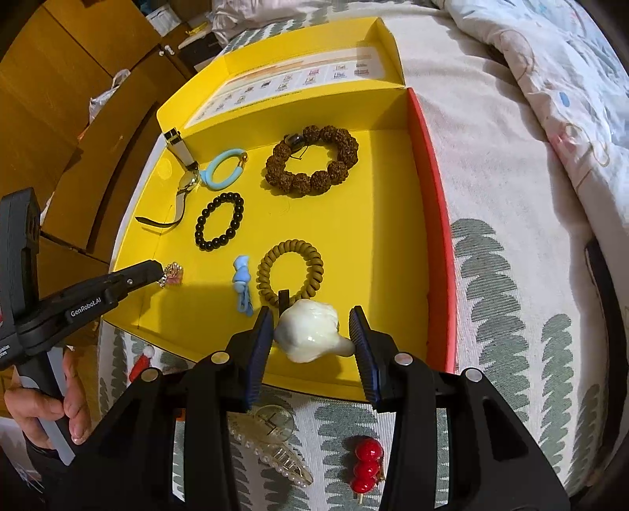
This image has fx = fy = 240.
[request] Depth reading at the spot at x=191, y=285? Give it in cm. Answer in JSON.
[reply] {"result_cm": 23.0}
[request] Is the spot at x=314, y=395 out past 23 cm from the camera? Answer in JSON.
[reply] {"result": false}
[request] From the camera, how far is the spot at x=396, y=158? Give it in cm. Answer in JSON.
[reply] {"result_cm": 21.3}
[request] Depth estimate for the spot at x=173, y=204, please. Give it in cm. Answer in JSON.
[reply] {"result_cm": 30.6}
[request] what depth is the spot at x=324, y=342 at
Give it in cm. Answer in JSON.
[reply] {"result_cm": 10.3}
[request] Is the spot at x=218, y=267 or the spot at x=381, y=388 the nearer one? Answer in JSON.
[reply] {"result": "spot at x=381, y=388"}
